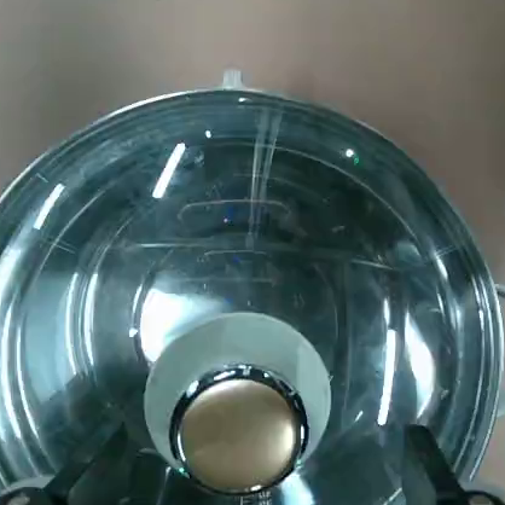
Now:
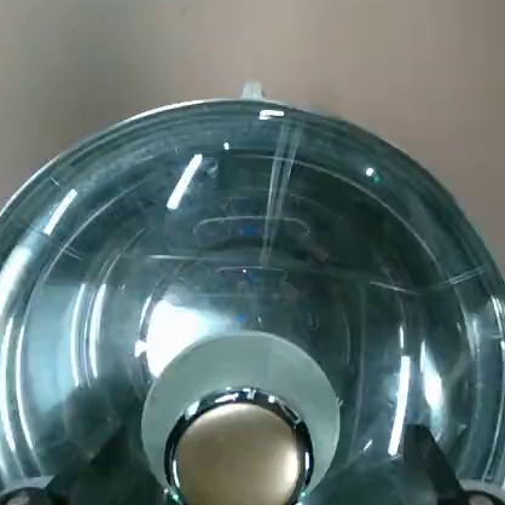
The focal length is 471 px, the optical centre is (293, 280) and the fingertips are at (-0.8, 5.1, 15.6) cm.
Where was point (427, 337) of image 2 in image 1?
[410, 311]
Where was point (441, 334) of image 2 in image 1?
[423, 307]
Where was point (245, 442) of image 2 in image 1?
[244, 415]
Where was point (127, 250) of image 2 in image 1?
[116, 240]
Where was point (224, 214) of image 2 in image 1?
[208, 199]
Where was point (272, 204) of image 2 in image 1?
[256, 189]
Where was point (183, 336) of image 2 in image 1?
[176, 320]
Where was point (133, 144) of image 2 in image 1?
[119, 137]
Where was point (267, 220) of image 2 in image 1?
[251, 204]
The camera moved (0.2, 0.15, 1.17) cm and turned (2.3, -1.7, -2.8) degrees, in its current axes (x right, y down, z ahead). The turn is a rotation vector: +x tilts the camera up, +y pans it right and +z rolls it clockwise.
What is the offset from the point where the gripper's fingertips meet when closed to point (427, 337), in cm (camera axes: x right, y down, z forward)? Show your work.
Match in image 1: (410, 311)
Lens distortion: small
With the camera's turn undone = (410, 311) rotated by (-2.3, 1.7, 2.8) degrees = (423, 336)
Parallax in x = 423 − 427 = -4 px, too small to triangulate
Estimated depth ≈ 20.2 cm
Right of the camera = (x − centre x) × depth ÷ focal length = (427 − 293) × 20.2 ÷ 471 = 5.7 cm
Down from the camera = (y − centre y) × depth ÷ focal length = (337 − 280) × 20.2 ÷ 471 = 2.4 cm
From the fingertips = (right, down, depth) − fingertips = (5.7, 2.4, 20.2) − (-0.8, 5.1, 15.6) = (6.5, -2.7, 4.6) cm
Between the fingers? no
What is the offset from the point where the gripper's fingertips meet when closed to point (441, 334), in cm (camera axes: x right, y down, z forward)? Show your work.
Match in image 1: (423, 307)
Lens distortion: small
With the camera's turn undone = (423, 307) rotated by (-2.3, 1.7, 2.8) degrees = (437, 333)
Parallax in x = 437 − 441 = -4 px, too small to triangulate
Estimated depth ≈ 20.0 cm
Right of the camera = (x − centre x) × depth ÷ focal length = (441 − 293) × 20.0 ÷ 471 = 6.3 cm
Down from the camera = (y − centre y) × depth ÷ focal length = (334 − 280) × 20.0 ÷ 471 = 2.3 cm
From the fingertips = (right, down, depth) − fingertips = (6.3, 2.3, 20.0) − (-0.8, 5.1, 15.6) = (7.1, -2.8, 4.4) cm
Between the fingers? no
